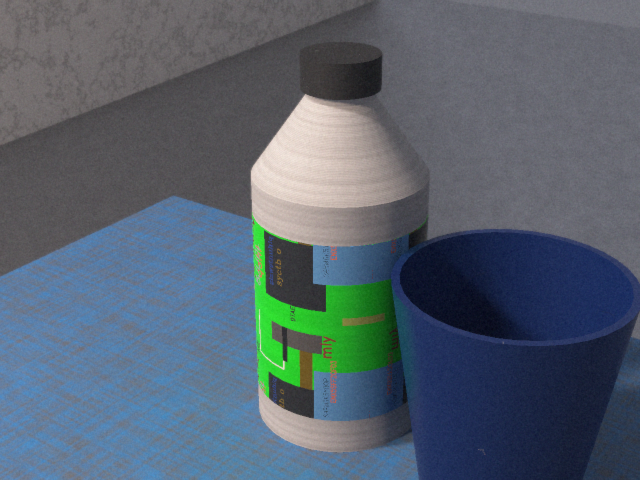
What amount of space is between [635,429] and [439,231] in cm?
232.2

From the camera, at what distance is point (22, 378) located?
0.45m

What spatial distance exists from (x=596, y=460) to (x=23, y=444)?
0.23m

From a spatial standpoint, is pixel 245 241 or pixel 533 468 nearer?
pixel 533 468

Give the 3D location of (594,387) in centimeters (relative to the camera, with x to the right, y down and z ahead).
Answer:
(8.9, 4.8, 33.3)

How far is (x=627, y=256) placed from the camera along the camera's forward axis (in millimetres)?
2592

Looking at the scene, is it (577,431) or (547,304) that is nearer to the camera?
(577,431)

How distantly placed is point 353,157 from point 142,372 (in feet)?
0.52

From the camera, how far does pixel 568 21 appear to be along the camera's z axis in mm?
4807

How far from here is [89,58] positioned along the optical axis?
3591mm

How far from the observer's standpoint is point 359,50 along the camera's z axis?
37.2 cm

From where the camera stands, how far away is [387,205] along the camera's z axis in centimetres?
36.3

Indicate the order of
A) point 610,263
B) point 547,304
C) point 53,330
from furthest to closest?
point 53,330 → point 547,304 → point 610,263

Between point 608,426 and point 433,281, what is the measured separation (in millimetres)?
103

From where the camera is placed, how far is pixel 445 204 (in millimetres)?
2891

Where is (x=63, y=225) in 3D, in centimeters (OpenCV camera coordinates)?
(-69.4, -3.9, 277.4)

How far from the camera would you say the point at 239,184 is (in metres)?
3.03
